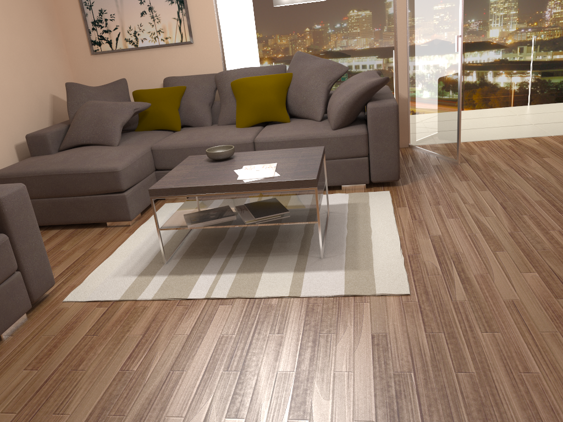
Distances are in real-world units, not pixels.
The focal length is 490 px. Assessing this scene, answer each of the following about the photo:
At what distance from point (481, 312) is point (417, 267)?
1.85 feet

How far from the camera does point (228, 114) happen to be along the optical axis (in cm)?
511

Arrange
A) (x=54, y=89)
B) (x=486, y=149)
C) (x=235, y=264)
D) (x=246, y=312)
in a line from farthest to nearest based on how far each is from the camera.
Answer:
1. (x=54, y=89)
2. (x=486, y=149)
3. (x=235, y=264)
4. (x=246, y=312)

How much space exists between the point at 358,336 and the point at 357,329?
0.17ft

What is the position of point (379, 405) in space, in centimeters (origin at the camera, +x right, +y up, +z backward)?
(39, -78, -195)

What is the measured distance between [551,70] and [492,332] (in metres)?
7.61

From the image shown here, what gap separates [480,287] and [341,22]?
3.67 m

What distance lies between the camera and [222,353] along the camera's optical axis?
239 cm

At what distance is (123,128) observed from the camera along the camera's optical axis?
5.22 meters

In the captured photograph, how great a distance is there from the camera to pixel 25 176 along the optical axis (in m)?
4.15

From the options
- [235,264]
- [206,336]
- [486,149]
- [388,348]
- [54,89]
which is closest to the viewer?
[388,348]

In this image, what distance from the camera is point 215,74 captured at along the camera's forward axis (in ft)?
17.2

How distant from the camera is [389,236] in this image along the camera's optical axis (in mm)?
3430

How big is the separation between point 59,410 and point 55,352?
488 millimetres

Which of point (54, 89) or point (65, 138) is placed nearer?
point (65, 138)

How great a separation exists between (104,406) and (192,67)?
441 cm

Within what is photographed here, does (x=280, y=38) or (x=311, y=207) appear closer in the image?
(x=311, y=207)

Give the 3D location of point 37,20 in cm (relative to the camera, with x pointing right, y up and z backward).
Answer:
(-268, 209, -535)

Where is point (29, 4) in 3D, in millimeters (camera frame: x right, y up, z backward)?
(-2708, 2223, -5237)

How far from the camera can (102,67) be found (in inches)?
231

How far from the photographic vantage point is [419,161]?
5.09 meters

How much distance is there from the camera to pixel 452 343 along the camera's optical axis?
7.43 feet

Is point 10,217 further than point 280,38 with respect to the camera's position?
No
